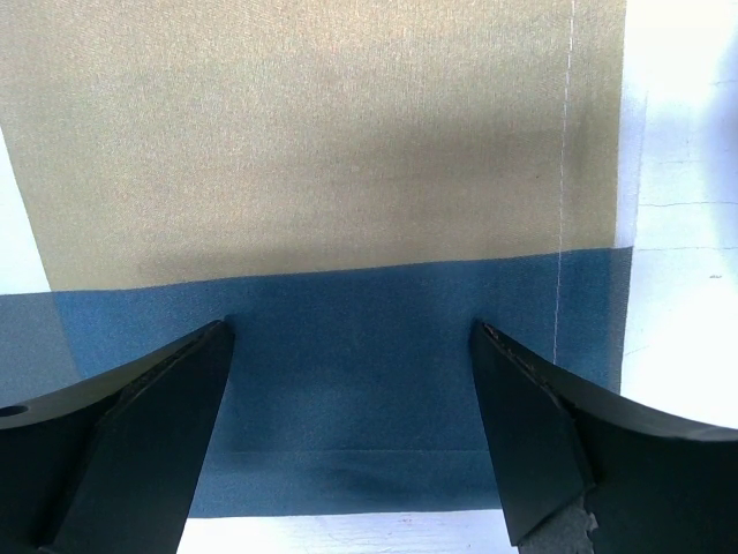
- Is the point at (x=659, y=120) less than 0.19 metres from the camera?
[1] Yes [2] No
- 1
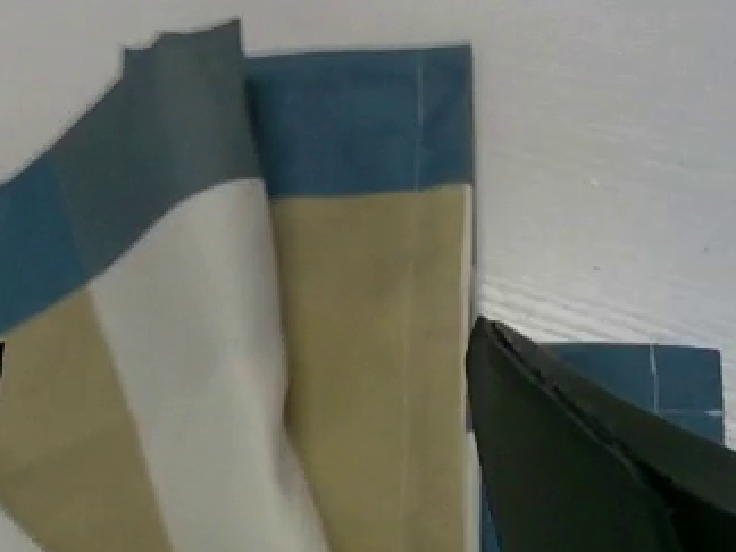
- Is the point at (x=723, y=396) less than 0.13 metres from the camera?
[1] Yes [2] No
- 2
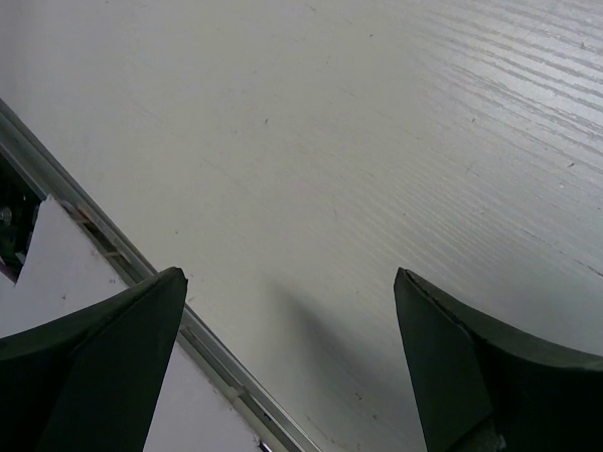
- Is the point at (x=294, y=91) less than 0.5 metres from the camera?
[1] No [2] Yes
- 2
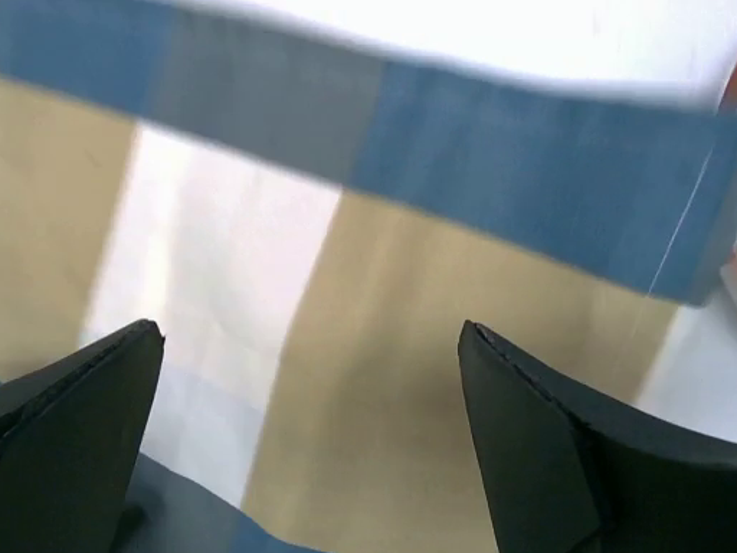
- Is the point at (x=379, y=131) less than 0.1 metres from the camera?
[1] Yes [2] No
- 2
